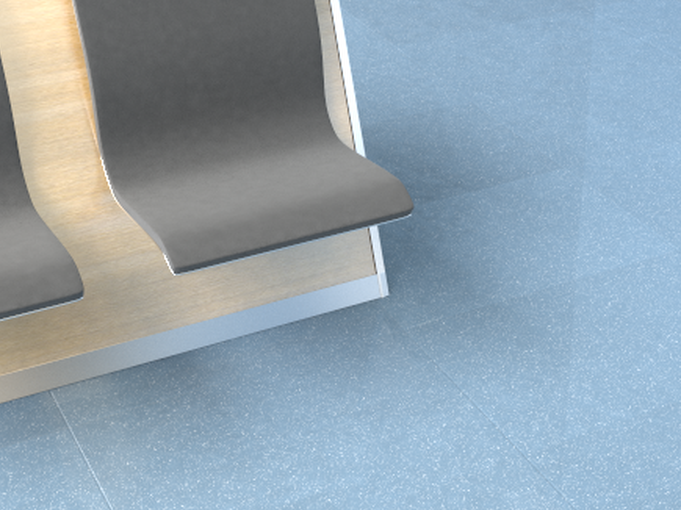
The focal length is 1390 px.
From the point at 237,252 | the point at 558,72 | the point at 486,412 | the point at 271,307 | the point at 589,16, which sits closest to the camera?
the point at 237,252

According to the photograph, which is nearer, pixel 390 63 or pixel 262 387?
pixel 262 387

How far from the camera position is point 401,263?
128 inches

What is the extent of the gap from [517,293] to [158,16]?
1006mm

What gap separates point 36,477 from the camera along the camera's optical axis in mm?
2608

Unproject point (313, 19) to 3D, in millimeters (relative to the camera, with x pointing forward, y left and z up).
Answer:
(2899, 55, 492)

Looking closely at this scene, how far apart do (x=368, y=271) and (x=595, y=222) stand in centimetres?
65

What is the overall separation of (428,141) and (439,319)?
0.90 metres

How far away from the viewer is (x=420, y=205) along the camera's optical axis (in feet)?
11.5

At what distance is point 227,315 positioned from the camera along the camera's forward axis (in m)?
2.98

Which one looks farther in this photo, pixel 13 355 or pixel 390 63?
pixel 390 63

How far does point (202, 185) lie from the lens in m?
2.77

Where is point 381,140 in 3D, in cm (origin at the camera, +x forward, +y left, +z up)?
(383, -11, 32)

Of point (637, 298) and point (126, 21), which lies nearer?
point (126, 21)

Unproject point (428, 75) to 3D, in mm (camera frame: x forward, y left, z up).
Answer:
(4214, -268, 546)

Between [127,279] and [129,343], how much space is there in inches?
5.3

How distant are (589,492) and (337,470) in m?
0.47

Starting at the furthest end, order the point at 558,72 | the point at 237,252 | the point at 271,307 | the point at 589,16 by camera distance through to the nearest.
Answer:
1. the point at 589,16
2. the point at 558,72
3. the point at 271,307
4. the point at 237,252

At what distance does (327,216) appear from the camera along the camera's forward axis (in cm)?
263

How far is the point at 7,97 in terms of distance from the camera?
8.79ft

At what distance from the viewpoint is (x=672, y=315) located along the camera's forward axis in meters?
3.03

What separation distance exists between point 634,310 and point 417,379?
550mm

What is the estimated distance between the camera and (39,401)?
2.82 m
